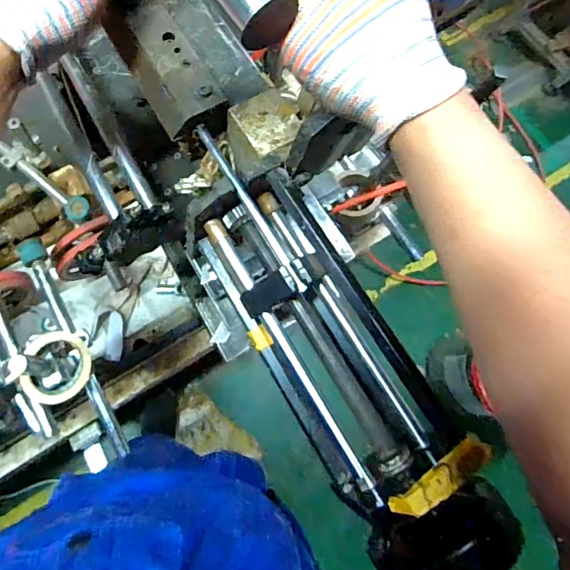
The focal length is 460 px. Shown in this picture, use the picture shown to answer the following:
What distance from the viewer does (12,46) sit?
0.25 metres

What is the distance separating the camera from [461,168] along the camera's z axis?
0.23m

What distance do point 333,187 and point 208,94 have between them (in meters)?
0.24

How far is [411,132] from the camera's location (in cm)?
23.4

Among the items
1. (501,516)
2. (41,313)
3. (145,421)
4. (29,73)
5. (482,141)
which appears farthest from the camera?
(145,421)

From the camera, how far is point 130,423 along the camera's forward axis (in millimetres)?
1418

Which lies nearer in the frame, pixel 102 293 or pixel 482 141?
pixel 482 141

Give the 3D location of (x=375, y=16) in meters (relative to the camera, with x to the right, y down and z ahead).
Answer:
(0.044, -0.132, 0.214)

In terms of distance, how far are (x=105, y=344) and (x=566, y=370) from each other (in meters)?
0.97

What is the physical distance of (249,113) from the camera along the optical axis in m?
0.35

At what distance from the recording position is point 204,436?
56.49 inches

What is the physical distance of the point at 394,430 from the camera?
0.36m

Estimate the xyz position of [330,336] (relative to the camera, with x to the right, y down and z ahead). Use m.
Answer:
(0.031, 0.035, 0.370)

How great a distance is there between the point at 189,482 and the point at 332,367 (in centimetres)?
21.8

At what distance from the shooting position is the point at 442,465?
1.069 feet

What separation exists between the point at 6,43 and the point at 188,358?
95.3 centimetres

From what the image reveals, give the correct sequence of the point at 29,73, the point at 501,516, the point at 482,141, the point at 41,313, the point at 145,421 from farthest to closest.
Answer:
1. the point at 145,421
2. the point at 41,313
3. the point at 501,516
4. the point at 29,73
5. the point at 482,141

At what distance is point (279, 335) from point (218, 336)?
0.870ft

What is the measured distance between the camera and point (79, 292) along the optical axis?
1.04 meters

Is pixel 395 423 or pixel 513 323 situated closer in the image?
pixel 513 323

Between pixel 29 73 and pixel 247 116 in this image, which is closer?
pixel 29 73

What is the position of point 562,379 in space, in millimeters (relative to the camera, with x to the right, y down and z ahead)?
(119, 37, 238)

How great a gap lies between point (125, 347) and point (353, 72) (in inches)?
37.80
